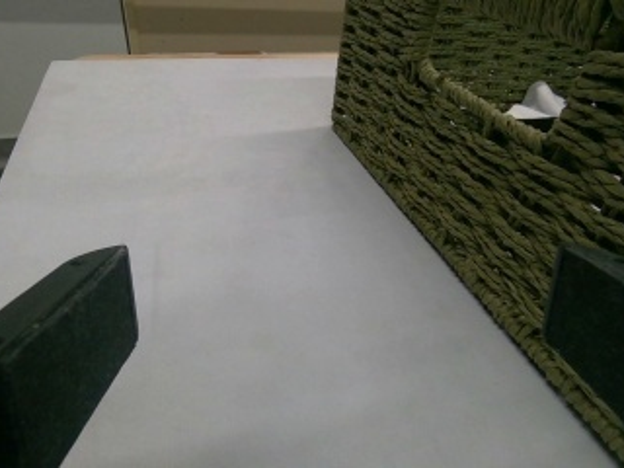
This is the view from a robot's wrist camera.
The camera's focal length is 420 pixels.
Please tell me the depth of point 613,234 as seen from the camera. It's 0.158 m away.
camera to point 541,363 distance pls Its depth is about 0.187 m.
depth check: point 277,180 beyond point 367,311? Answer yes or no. yes
